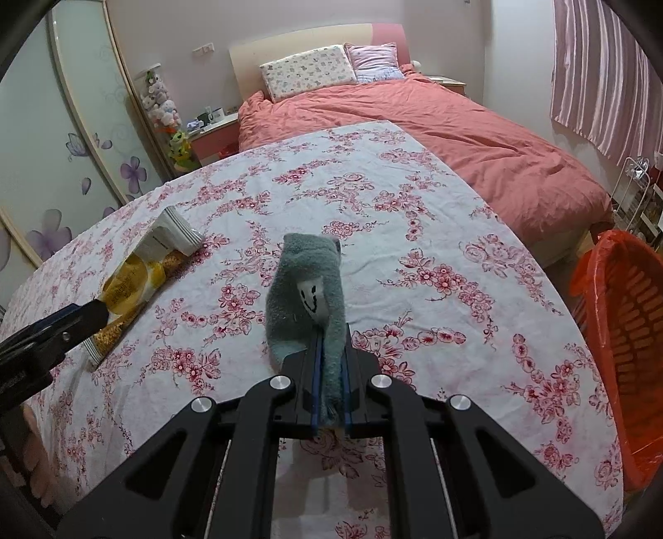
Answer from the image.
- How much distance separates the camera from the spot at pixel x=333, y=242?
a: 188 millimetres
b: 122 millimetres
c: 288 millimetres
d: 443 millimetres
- b: 122 millimetres
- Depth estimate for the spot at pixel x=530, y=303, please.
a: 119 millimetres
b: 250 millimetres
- a: 119 millimetres
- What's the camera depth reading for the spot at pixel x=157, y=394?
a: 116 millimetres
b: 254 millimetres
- a: 116 millimetres
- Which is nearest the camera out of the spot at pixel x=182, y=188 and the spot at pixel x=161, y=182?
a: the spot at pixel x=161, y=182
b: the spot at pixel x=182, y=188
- b: the spot at pixel x=182, y=188
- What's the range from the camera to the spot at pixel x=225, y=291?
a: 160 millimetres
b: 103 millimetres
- a: 160 millimetres
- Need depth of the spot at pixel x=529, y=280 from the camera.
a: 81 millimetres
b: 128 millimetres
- b: 128 millimetres
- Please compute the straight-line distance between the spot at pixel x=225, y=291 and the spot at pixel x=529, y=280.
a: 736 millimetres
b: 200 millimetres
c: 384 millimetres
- b: 200 millimetres
